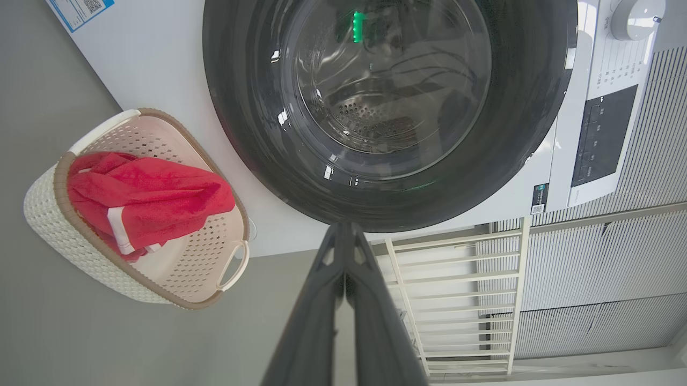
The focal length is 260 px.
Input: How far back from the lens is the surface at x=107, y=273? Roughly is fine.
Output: 14 in.
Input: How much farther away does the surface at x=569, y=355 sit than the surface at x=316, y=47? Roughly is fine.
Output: 67 in.
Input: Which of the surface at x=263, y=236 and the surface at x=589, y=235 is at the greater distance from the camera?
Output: The surface at x=589, y=235.
